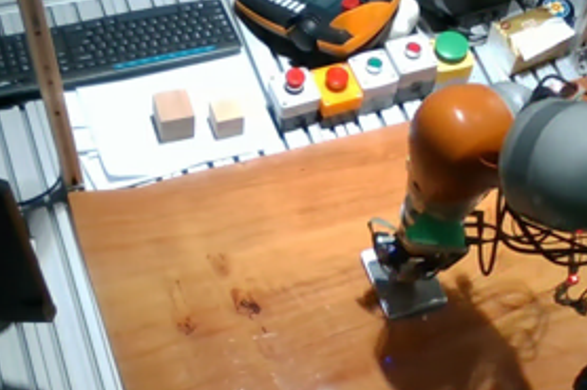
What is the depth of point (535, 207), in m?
0.97
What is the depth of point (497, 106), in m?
1.12
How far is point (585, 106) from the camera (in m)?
0.95
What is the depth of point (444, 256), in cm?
145.8
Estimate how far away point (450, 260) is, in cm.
143.0
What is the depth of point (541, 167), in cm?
94.5
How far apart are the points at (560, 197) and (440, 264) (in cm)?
52.1
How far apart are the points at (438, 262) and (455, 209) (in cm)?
24.6
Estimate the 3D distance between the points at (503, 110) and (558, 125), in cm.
18.3
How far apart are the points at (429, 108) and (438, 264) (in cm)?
39.2
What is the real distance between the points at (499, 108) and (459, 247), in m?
0.33
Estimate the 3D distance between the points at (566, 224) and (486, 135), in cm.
17.8
